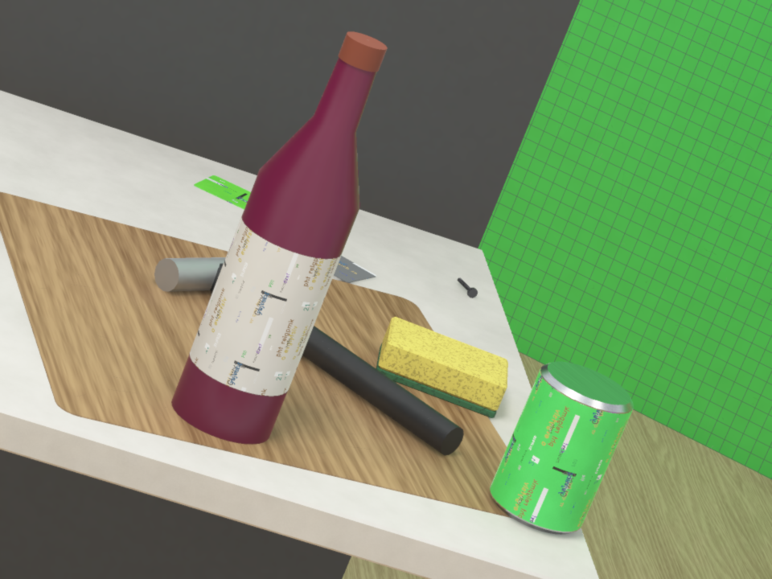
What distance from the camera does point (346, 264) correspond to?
241.9 centimetres

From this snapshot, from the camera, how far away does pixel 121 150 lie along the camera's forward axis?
248.6cm

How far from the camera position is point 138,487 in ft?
6.192

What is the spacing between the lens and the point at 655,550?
3.911 meters

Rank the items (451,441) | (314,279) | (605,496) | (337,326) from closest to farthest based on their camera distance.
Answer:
(314,279), (451,441), (337,326), (605,496)

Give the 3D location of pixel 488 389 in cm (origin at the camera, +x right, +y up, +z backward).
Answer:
(8.2, -8.0, -218.7)

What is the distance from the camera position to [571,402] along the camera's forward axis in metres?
1.978

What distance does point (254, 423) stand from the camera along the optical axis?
6.407 ft

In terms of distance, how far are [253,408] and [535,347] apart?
8.420ft

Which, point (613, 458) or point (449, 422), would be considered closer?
point (449, 422)

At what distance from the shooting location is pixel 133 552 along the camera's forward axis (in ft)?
9.090

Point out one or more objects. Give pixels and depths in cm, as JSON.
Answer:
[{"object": "sponge", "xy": [443, 367], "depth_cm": 218.3}]

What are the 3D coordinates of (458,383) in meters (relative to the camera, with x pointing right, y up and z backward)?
(0.058, -0.076, -2.187)

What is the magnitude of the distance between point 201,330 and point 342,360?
205 millimetres

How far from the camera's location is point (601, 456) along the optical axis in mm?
1999

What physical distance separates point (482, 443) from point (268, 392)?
25.1 centimetres

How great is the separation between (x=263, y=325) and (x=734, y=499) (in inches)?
94.87

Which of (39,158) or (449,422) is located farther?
(39,158)
